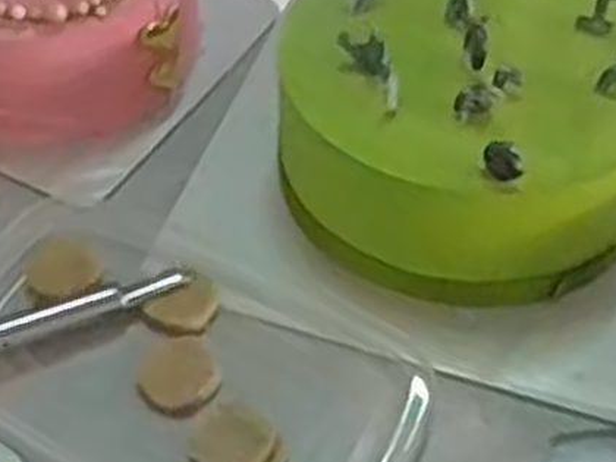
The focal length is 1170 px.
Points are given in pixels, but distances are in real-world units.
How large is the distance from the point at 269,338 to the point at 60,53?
19.2 centimetres

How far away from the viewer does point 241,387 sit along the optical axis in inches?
22.16

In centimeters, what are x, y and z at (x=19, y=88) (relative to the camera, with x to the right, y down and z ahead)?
(-15.6, -7.7, 62.3)

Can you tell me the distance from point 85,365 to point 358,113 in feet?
0.591

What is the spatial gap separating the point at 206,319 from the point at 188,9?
0.196 meters

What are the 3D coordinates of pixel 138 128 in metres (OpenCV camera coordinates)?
(-0.099, -0.060, 0.680)

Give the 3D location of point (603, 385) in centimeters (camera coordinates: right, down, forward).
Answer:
(14.0, 7.2, 57.1)

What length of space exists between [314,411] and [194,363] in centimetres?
6.1

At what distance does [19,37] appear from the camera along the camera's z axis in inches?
24.14

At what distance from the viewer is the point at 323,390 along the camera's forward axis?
1.864ft

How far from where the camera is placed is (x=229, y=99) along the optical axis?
2.278 feet

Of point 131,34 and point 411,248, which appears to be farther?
point 131,34

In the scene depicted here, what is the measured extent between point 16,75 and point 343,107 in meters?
0.180

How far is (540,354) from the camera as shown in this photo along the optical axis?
0.589m

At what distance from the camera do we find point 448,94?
0.567 metres

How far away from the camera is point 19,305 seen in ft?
1.923

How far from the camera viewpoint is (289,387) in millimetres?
566

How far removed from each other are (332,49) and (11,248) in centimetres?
19.4

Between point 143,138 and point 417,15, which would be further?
point 143,138

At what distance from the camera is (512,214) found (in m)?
0.542

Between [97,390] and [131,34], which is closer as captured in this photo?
[97,390]
